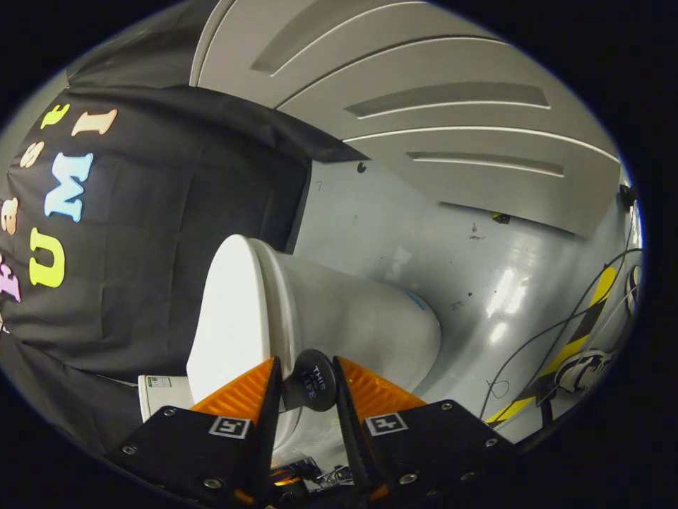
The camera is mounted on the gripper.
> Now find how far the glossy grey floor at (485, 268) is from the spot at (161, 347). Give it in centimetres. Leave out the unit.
132.9
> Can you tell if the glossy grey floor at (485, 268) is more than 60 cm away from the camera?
No.
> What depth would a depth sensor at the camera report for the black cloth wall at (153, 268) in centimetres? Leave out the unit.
77.5
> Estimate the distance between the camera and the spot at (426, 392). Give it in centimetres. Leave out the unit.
45.1
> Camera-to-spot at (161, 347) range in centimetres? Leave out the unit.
80.3
